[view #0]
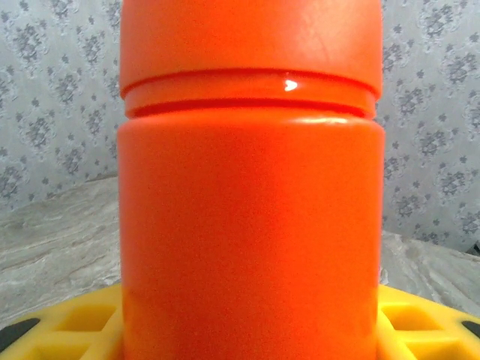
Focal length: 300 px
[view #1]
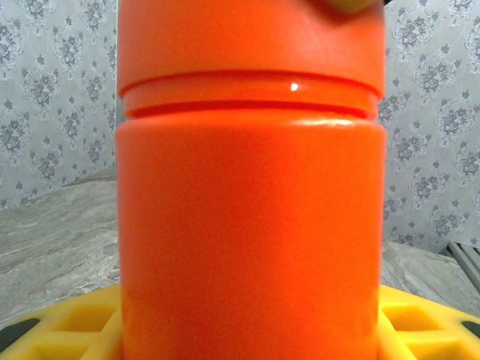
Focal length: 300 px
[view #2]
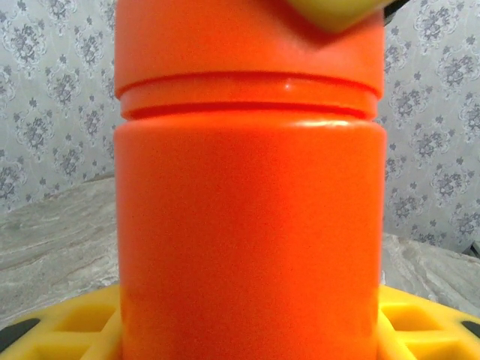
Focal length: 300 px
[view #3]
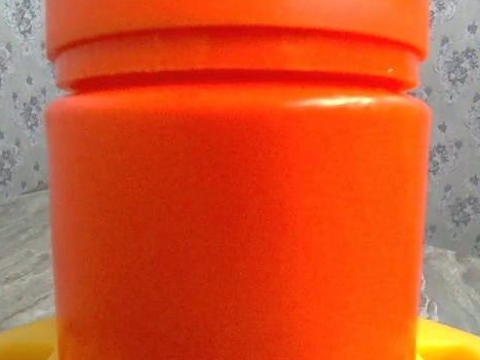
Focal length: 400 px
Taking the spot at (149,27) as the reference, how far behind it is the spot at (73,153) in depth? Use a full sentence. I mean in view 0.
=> The difference in camera distance, the spot at (73,153) minus the spot at (149,27), is 48.6 cm.
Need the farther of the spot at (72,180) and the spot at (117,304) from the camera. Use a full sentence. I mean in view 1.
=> Of the spot at (72,180) and the spot at (117,304), the one farther from the camera is the spot at (72,180).
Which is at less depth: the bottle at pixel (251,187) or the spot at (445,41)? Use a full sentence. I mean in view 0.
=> For the bottle at pixel (251,187) versus the spot at (445,41), closer to the camera is the bottle at pixel (251,187).
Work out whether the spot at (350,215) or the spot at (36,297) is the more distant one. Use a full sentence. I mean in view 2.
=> Comparing the spot at (350,215) with the spot at (36,297), the object at greater depth is the spot at (36,297).
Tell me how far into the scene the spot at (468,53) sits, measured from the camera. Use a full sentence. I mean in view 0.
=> The range from the camera to the spot at (468,53) is 47.9 cm.
